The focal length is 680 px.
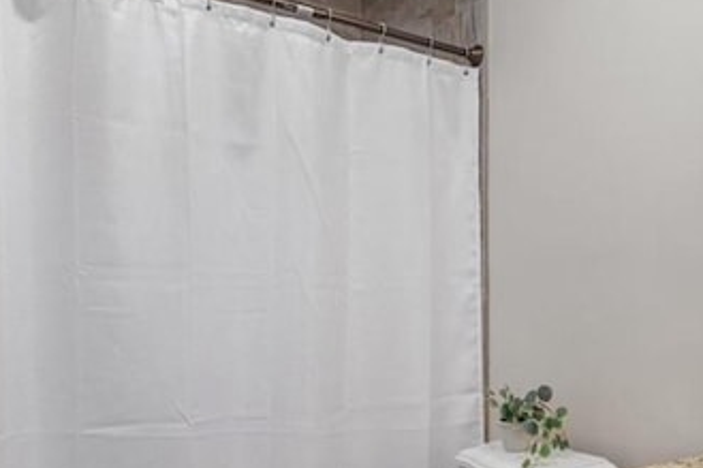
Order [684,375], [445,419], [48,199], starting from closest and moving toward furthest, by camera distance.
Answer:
[684,375] < [48,199] < [445,419]

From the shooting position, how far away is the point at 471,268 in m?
2.00

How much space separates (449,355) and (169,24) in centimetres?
110

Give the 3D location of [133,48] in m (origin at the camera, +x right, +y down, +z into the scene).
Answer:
(-0.47, -0.40, 1.70)

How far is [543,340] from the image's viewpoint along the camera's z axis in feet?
5.71

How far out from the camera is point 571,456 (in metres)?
1.49

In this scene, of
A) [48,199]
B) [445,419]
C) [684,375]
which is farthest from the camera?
[445,419]

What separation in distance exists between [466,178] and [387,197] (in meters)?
0.27

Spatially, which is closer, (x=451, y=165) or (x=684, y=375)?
(x=684, y=375)

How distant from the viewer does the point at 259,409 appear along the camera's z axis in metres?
1.72

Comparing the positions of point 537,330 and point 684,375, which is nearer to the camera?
point 684,375

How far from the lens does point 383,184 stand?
1.94 metres

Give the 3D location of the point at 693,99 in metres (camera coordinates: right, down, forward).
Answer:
(0.73, -0.29, 1.38)

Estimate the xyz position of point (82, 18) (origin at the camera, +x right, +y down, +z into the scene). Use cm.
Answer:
(-56, -45, 167)

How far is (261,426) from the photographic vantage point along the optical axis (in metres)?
1.72

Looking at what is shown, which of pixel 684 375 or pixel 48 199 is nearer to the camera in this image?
pixel 684 375

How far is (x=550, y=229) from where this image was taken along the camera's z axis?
174 centimetres

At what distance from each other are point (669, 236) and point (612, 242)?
0.16 meters

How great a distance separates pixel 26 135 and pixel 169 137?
0.28m

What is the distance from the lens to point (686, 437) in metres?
1.31

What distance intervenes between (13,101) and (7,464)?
2.47 ft

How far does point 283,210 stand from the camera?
181 cm

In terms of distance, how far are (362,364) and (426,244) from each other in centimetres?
39
